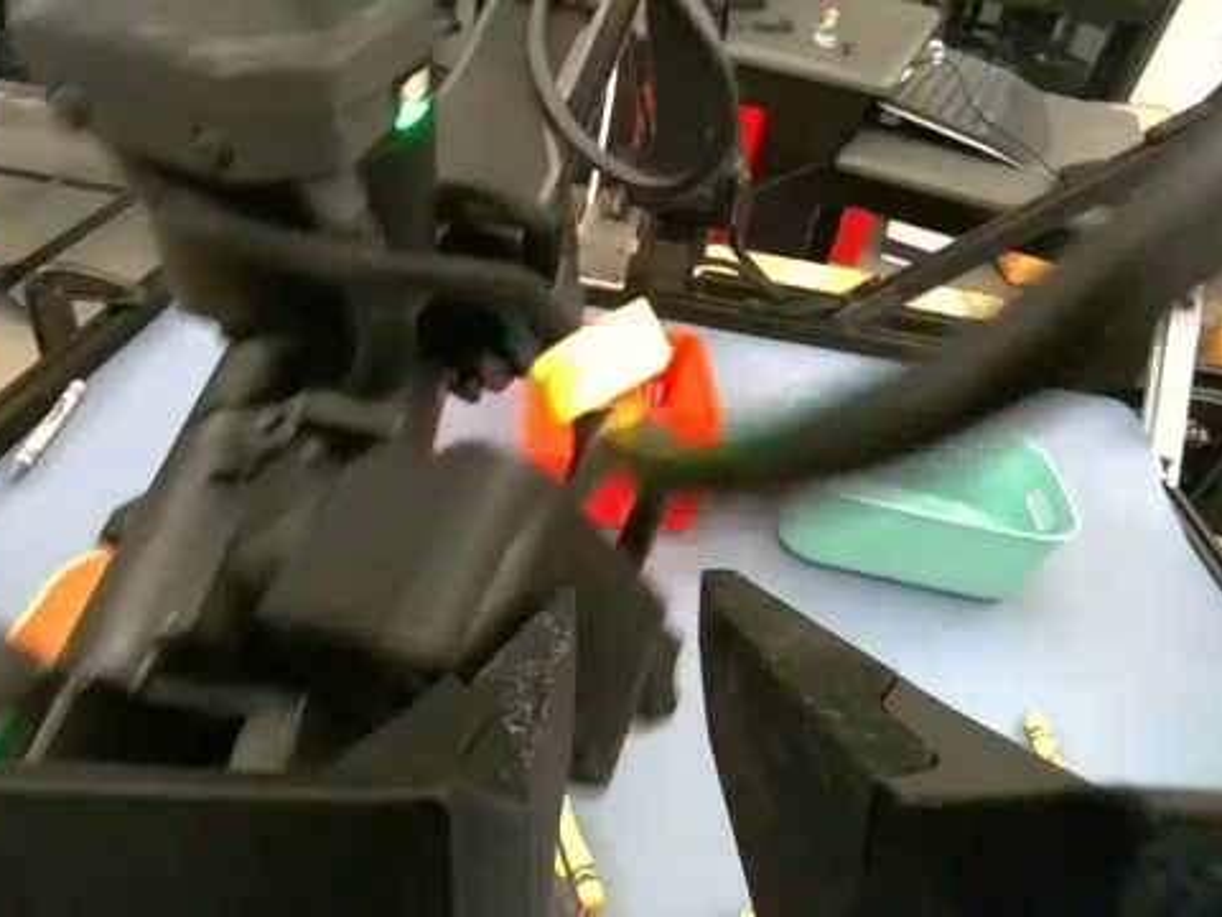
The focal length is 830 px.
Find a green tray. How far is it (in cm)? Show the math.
Position in the image: (945, 523)
Endpoints: (832, 565), (1066, 494)
Apparent size = √((1066 − 832)² + (565 − 494)²) = 245 px
Real size ≈ 13.6 cm
Depth = focal length × real size / apparent size = 830 × 13.6 / 245 = 46.1 cm
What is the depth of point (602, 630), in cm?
12.3
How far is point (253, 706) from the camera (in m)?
0.123
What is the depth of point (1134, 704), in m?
0.413
